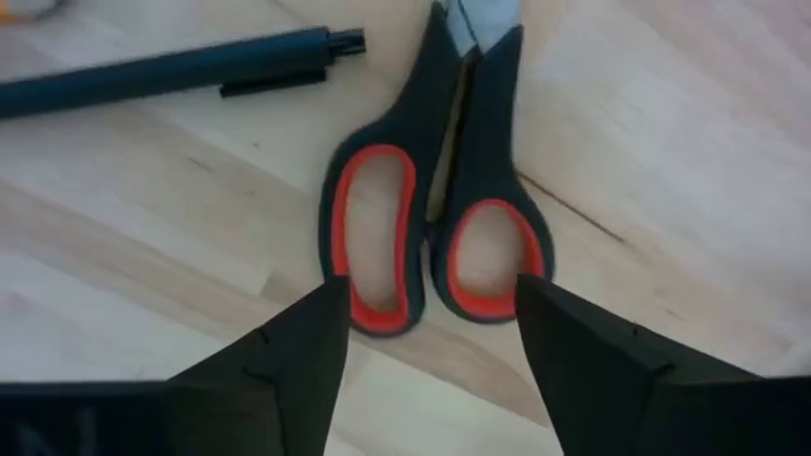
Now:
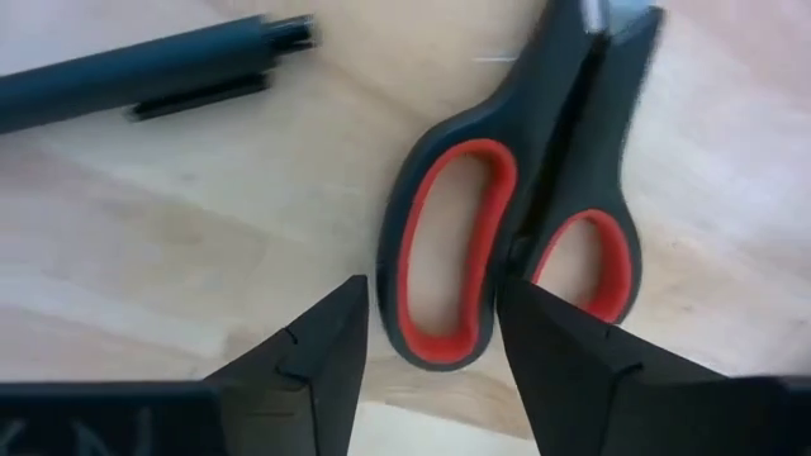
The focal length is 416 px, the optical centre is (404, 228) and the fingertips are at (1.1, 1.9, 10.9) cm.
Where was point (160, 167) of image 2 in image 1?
[238, 135]
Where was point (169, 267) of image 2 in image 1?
[231, 215]
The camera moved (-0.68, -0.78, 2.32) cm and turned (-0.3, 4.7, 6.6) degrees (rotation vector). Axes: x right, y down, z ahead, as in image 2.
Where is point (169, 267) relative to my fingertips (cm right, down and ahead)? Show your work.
Same point in image 1: (231, 215)
Lens distortion: small
Corrected for the turn = (231, 215) rotated by (0.3, -4.7, -6.6) degrees = (189, 235)
Parallax in y = 235 - 267 = -32 px
Pixels from centre = 235 - 228 = 7 px
Depth = (focal length * move down - pixels from centre * move ahead) / parallax = (416 * (-0.78) - 7 * 2.32) / (-32) = (-324.48 - 16.24) / (-32) = -340.72 / (-32) = 10.6 cm
Right of the camera = (x - centre x) * depth / focal length = (169 - 404) * 10.6 / 416 = -6.0 cm
Down from the camera = (y - centre y) * depth / focal length = (267 - 228) * 10.6 / 416 = 1.0 cm
Offset = (right, down, depth) - fingertips = (-6.0, 1.0, 10.6) - (1.1, 1.9, 10.9) = (-7.1, -0.9, -0.3) cm
Would the fingertips close on that exact spot? no
